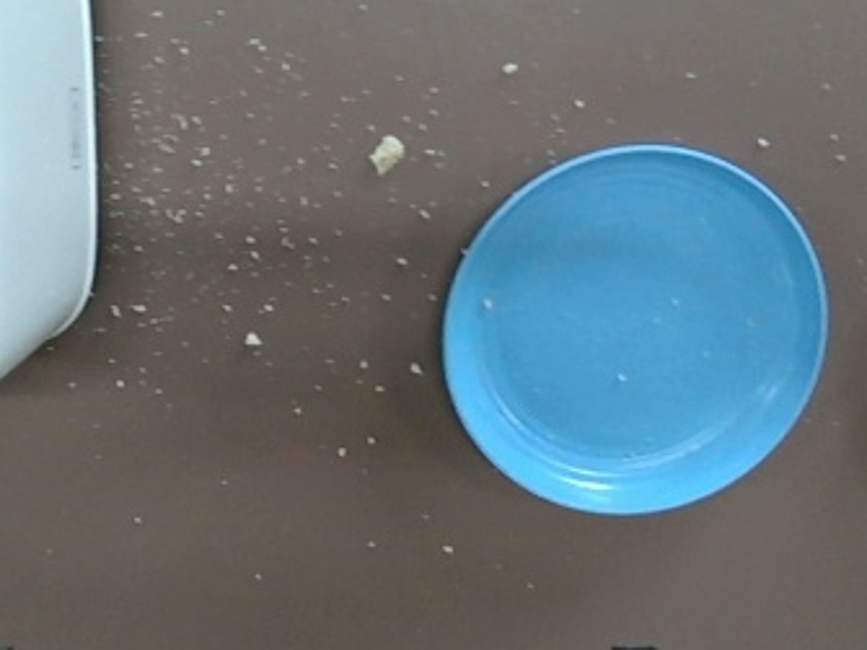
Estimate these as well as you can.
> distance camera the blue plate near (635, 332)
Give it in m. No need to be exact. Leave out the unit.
0.53
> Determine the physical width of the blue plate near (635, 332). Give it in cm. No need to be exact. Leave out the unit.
20
